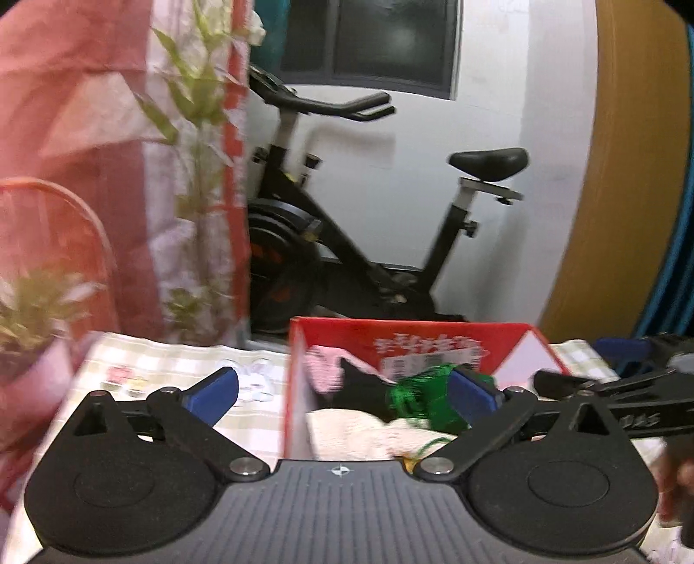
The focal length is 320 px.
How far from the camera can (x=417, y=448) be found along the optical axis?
0.25 m

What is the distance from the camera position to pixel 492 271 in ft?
4.07

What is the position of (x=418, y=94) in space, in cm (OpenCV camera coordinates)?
(28.6, -74.6, 102.3)

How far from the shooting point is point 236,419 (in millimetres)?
370

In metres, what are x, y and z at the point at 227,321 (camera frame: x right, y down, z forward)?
(-0.341, 0.081, 0.918)

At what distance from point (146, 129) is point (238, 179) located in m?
0.39

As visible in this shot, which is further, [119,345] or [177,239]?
[177,239]

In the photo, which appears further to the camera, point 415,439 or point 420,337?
point 420,337

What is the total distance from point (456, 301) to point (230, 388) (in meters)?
1.36

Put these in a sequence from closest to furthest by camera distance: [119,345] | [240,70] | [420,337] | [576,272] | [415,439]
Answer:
1. [415,439]
2. [420,337]
3. [119,345]
4. [576,272]
5. [240,70]

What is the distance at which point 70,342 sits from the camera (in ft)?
1.22

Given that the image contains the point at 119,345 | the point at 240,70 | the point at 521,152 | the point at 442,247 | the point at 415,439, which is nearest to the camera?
the point at 415,439

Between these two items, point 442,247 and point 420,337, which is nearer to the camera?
point 420,337

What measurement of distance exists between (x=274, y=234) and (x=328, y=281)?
0.26 m

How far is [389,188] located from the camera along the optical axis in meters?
1.20

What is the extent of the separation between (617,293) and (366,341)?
2.300ft

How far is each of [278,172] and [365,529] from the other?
102.6 cm

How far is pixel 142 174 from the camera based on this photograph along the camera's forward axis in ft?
1.58

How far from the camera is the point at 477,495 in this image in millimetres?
49

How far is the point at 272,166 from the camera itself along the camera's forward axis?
950 mm

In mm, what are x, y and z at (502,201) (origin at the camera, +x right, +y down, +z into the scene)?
(493, -286, 882)

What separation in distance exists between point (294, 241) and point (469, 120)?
79.7cm

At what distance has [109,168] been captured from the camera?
0.40 metres
